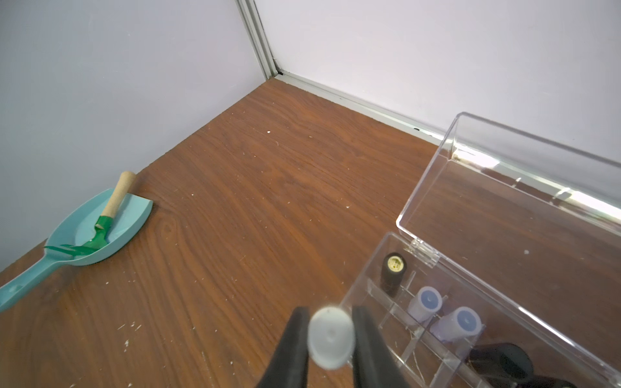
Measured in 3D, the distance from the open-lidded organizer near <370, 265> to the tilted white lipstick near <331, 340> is 201 millimetres.
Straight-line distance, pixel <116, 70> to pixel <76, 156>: 169 millimetres.
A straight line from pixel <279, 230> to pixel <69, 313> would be 310 millimetres long.
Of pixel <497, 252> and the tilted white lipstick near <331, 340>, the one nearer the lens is the tilted white lipstick near <331, 340>.
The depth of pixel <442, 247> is 271 millimetres.
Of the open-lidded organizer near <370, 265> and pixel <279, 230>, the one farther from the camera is pixel <279, 230>.
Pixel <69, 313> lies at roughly 302 millimetres from the camera.
